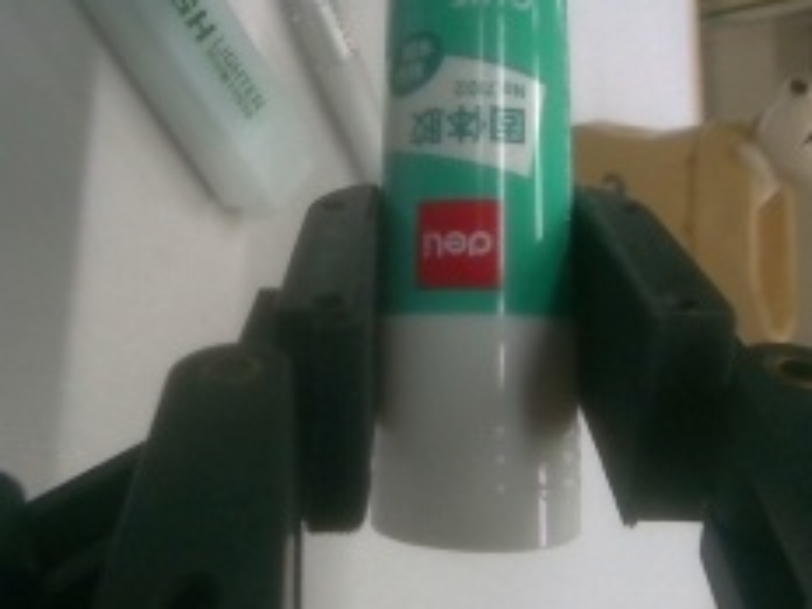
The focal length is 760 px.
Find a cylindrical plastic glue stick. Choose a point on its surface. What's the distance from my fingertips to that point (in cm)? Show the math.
Where the fingertips would meet: at (464, 240), depth ≈ 11.2 cm
Cylindrical plastic glue stick: at (474, 456), depth ≈ 7.2 cm
Forward = object depth - fingertip depth = 7.2 - 11.2 = -4.0 cm
Right of the fingertips ≈ -0.2 cm
Down from the fingertips ≈ 1.8 cm
Total distance = √(forward² + right² + down²) = √((-4.0)² + (-0.2)² + 1.8²) = 4.4 cm
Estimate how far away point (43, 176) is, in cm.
13.2
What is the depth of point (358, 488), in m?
0.07
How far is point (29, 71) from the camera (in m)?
0.13
